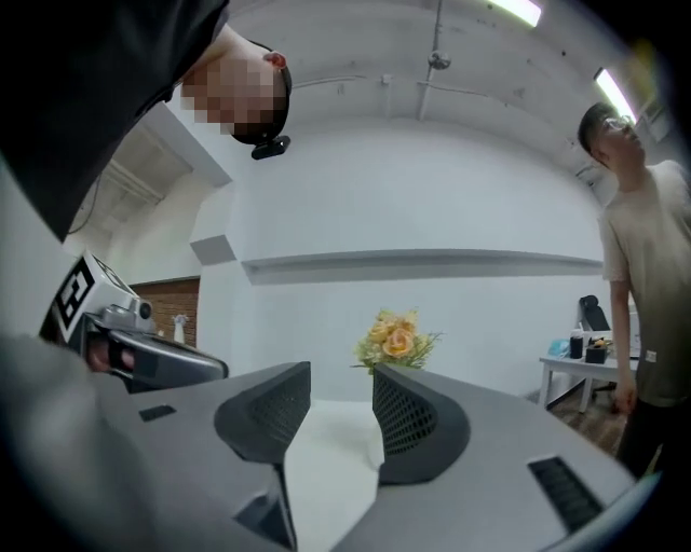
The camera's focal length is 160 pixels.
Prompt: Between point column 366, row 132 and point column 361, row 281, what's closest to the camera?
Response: Point column 361, row 281, it seems.

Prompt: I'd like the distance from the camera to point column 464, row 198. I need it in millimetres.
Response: Approximately 998 mm.

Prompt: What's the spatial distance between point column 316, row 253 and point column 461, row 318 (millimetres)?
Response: Estimated: 1030 mm.

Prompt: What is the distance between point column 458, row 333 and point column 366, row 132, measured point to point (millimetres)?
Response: I'd say 1883 mm.

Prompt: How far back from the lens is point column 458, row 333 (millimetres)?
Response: Close to 904 mm.

